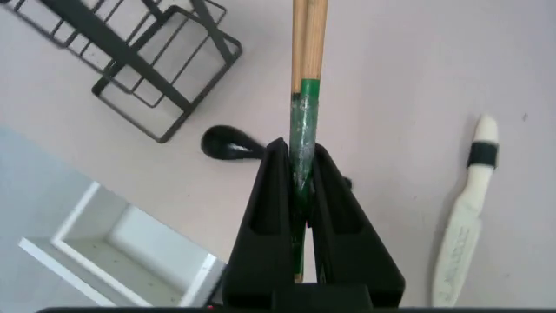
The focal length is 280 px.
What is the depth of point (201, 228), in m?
0.29
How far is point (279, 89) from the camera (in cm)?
33.9
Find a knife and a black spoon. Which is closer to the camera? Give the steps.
Knife: pixel (460, 239), depth ~ 26.8 cm
Black spoon: pixel (228, 144), depth ~ 29.6 cm
Compare the depths: 26.8 < 29.6
Closer to the camera: knife
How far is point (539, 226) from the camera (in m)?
0.28
